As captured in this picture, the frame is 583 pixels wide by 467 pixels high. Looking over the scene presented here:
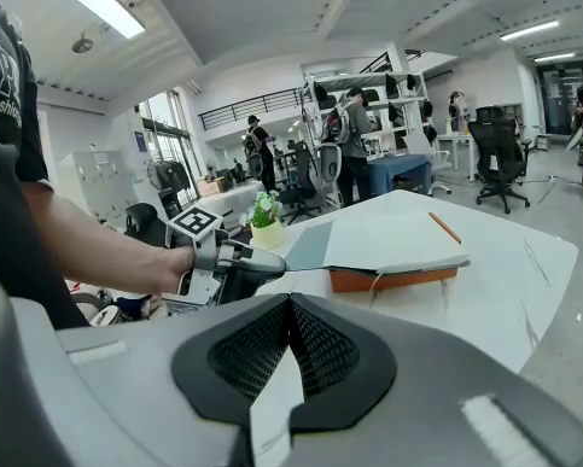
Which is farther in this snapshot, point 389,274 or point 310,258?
point 310,258

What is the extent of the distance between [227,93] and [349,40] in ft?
17.588

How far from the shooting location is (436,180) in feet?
8.430

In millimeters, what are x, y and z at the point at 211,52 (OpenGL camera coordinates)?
(-1186, 2551, -1735)

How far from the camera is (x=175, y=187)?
11.570ft

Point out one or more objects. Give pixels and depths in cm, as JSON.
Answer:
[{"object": "notebook", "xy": [395, 241], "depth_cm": 30.1}, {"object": "orange back cover", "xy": [389, 280], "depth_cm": 31.5}, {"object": "thin orange pencil-like stick", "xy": [443, 226], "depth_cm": 29.0}]

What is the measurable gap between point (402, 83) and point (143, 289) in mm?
3905

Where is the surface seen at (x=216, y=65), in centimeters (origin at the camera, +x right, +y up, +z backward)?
(-112.8, 240.5, -188.7)

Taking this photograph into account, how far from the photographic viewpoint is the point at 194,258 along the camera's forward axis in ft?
0.776

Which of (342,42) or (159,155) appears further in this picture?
(159,155)

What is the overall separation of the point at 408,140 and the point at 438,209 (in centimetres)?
250.1

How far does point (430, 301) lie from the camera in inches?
10.39

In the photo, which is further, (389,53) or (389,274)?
(389,53)

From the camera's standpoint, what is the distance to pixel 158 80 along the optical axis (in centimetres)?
178.2

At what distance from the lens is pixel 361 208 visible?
69.6 cm

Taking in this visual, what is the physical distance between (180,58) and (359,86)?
108.18 inches

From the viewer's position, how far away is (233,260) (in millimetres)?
261

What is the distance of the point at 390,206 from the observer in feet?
2.051
